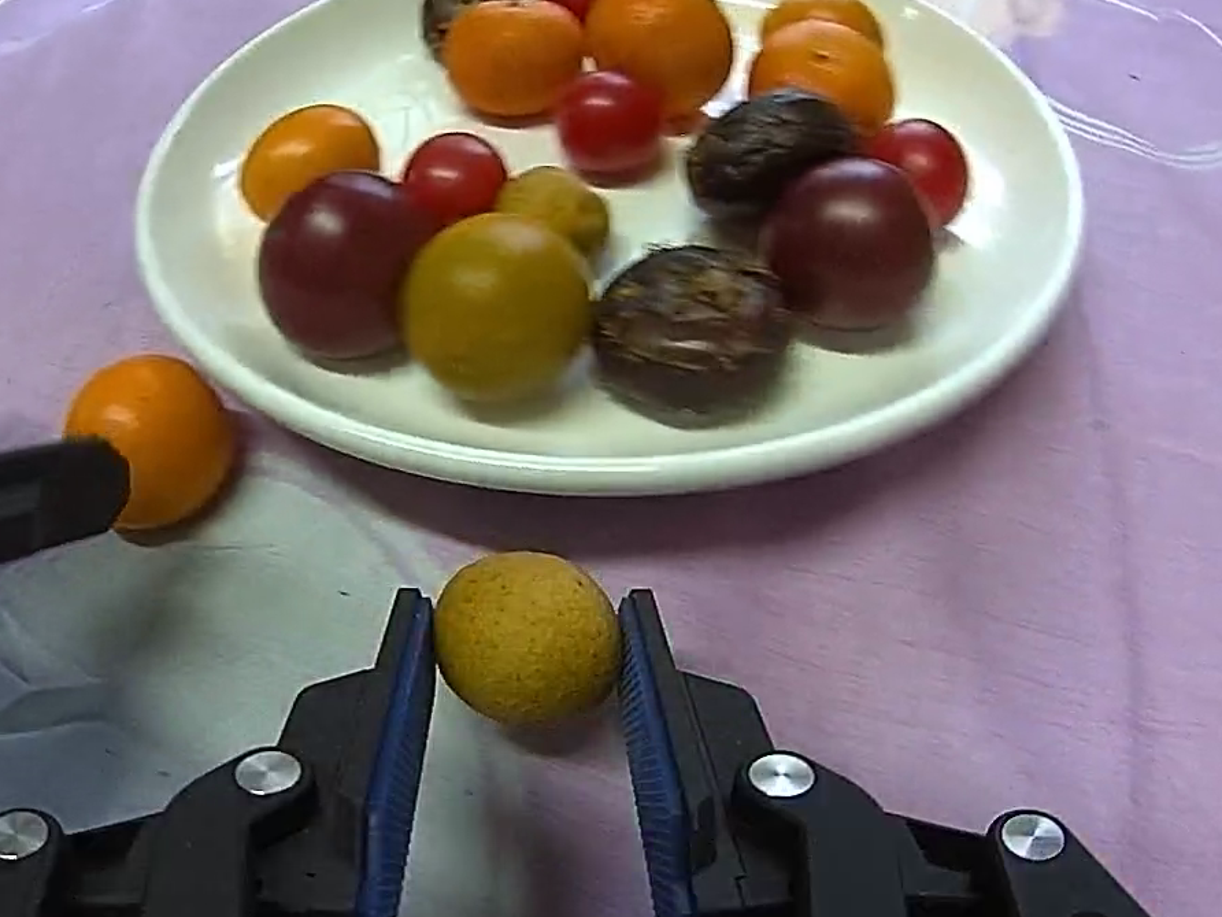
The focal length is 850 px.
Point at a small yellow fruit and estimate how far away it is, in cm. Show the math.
Pixel: (528, 633)
Opposite edges: (528, 551), (528, 732)
Size in pixels = 732 - 551 = 181 px
Physical size ≈ 2.7 cm
Depth = focal length × physical size / size in pixels = 850 × 2.7 / 181 = 12.7 cm
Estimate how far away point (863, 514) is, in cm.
16.0
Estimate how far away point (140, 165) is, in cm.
28.8
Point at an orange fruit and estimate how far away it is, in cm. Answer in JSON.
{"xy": [152, 435], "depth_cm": 15.8}
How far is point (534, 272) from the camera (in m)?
0.159
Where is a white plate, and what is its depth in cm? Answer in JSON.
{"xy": [1002, 318], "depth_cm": 15.6}
